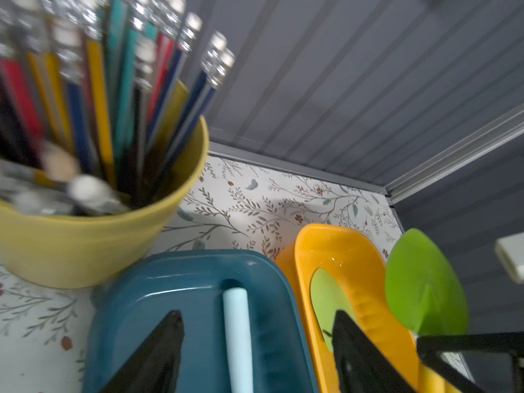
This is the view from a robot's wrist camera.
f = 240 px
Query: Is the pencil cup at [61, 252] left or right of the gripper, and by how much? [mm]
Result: Best guess: 88 mm to the left.
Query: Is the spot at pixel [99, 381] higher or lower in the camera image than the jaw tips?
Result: In the camera image, the spot at pixel [99, 381] appears lower than the jaw tips.
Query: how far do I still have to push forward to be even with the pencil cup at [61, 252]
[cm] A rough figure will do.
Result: Approx. 2 cm.
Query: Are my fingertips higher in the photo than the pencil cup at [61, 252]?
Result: No.
